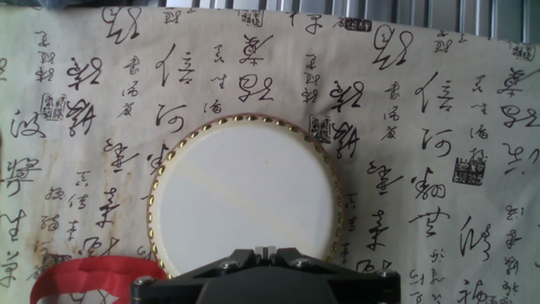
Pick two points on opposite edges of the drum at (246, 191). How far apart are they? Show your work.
Real span ≈ 15.5 cm
Edges: (148, 201), (338, 182)
Span in the image = √((338 - 148)² + (201 - 182)²) = 191 px
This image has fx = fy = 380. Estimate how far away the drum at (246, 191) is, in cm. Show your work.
Distance from the camera = focal length · real span / span in the image = 380 · 15.5 / 191 = 30.8 cm
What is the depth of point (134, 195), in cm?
41.2
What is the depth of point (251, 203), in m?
0.30
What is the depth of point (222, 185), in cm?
30.3
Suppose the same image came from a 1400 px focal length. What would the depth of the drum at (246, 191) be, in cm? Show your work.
Distance from the camera = focal length · real span / span in the image = 1400 · 15.5 / 191 = 113.6 cm
